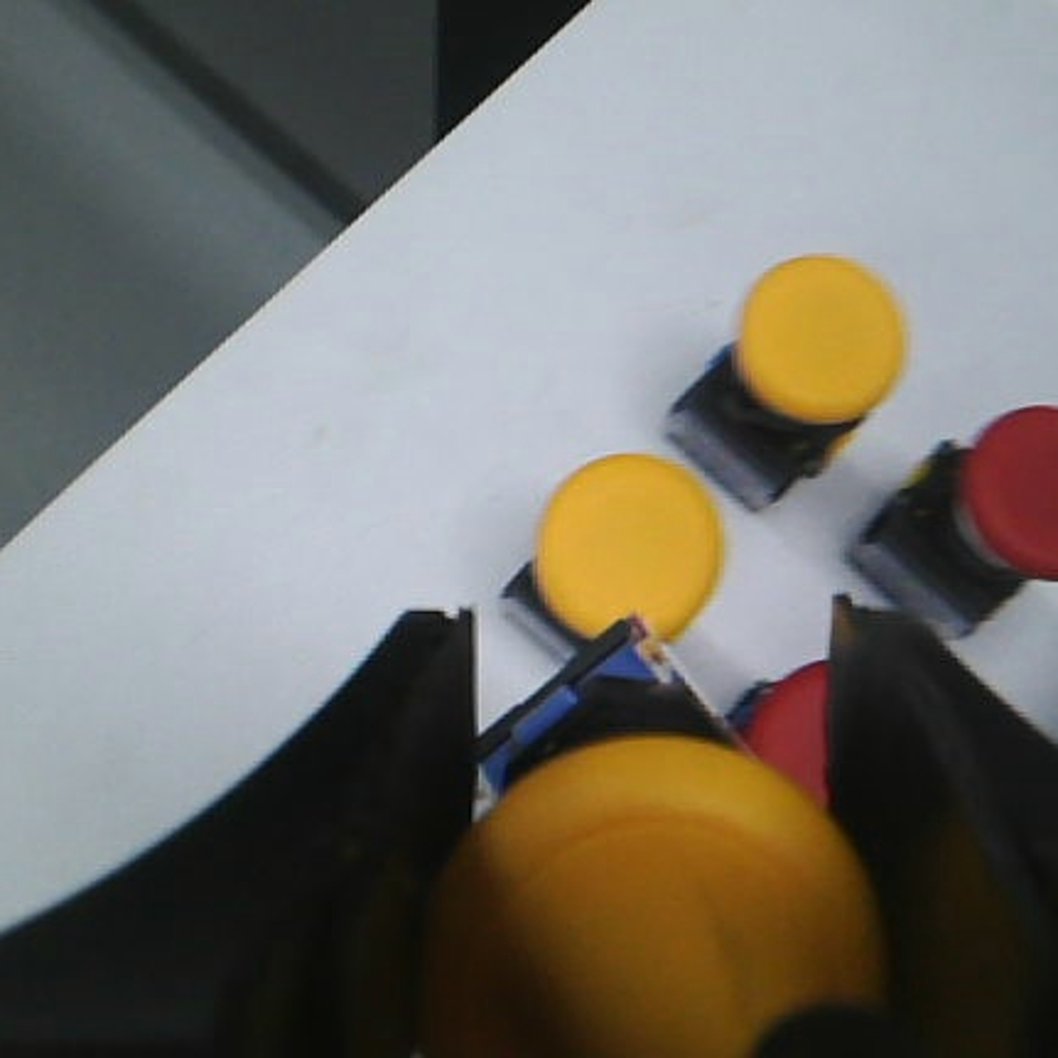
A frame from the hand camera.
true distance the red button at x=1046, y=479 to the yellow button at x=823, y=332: 56 millimetres.
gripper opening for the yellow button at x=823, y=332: 35 millimetres.
